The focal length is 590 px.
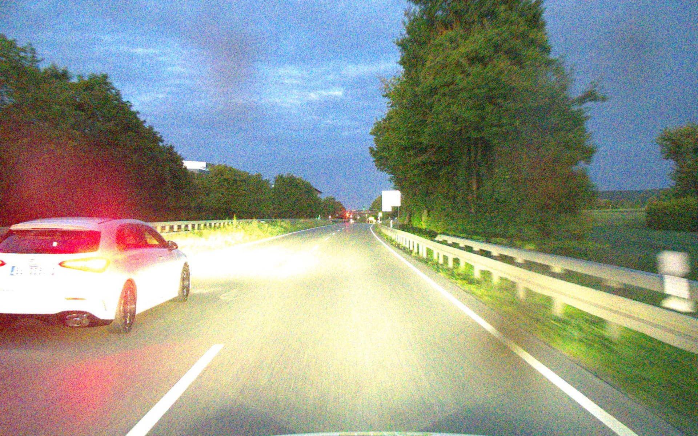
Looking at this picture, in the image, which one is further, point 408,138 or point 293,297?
point 408,138

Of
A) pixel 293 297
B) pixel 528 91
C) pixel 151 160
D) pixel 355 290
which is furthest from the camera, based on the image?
pixel 151 160

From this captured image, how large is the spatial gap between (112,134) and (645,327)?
5047 cm

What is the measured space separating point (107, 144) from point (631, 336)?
4410cm

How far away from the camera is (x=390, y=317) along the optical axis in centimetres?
891

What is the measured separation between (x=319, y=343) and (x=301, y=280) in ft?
22.5

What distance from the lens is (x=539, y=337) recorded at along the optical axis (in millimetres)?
7535

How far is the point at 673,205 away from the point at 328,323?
5895cm

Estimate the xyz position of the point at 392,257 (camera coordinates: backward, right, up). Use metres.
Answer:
(-21.69, 1.38, -1.51)

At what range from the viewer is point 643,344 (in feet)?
23.5

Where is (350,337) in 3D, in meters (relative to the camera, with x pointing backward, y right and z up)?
(-7.32, -0.05, -1.47)

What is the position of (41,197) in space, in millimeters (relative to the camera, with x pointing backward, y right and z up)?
(-43753, -23303, 1226)

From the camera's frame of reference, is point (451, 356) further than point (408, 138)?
No

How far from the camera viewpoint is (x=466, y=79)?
20909mm

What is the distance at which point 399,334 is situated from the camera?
7.61m

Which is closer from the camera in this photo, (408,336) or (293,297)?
(408,336)

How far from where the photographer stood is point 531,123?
1860 cm

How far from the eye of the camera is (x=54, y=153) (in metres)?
33.9

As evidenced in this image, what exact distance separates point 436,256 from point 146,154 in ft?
130

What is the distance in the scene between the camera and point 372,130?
47.7m

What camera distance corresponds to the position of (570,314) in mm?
9297

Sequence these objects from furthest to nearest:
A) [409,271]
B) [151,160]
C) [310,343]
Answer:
[151,160], [409,271], [310,343]

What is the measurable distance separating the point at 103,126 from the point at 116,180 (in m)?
6.34
